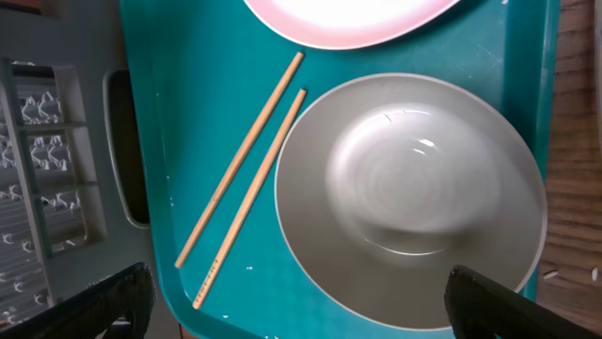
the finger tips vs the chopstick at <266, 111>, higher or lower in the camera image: Lower.
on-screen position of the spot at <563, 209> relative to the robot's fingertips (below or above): Above.
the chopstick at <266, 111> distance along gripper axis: 15 cm.
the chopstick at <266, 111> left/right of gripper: Left.
